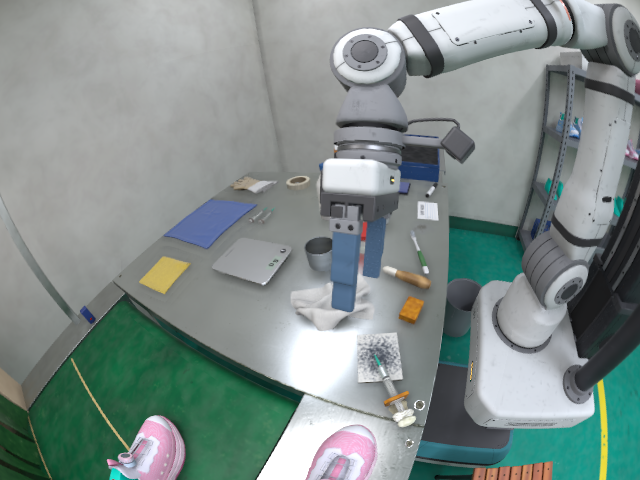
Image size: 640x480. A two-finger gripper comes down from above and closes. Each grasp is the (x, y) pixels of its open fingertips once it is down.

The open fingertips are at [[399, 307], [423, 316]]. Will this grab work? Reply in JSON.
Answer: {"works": true}

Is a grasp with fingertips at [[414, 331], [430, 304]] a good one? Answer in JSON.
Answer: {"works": false, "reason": "slips"}

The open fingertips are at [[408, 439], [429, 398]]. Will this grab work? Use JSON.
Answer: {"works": false, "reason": "slips"}

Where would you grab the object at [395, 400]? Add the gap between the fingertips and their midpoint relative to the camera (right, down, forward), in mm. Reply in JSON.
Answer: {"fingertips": [[389, 431], [411, 390]], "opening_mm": 87, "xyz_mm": [141, 298, 359]}

